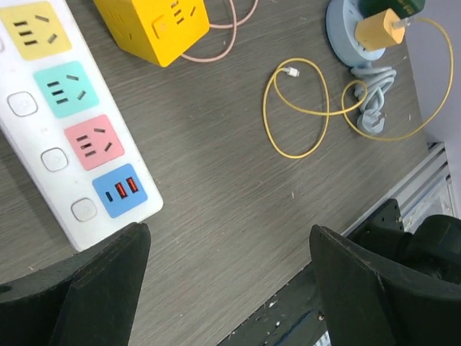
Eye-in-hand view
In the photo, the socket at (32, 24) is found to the left of the gripper.
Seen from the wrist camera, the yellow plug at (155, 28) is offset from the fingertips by 5cm left.
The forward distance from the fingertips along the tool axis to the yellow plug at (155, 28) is 15cm.
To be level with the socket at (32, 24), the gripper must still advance 15cm.
